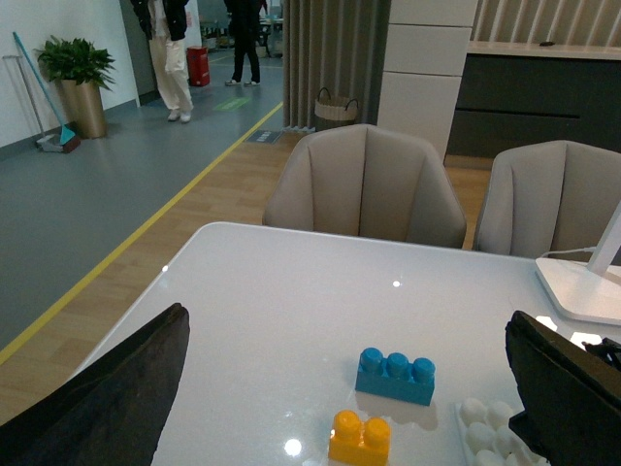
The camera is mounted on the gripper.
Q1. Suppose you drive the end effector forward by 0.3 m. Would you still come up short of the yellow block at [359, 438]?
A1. no

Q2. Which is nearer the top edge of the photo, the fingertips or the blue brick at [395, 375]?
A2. the fingertips

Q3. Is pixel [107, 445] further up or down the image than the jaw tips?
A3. down

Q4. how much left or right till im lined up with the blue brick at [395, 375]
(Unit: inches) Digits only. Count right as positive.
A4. 3.7

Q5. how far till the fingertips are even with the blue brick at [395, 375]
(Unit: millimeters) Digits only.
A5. 243

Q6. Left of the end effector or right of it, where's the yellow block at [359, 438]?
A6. right

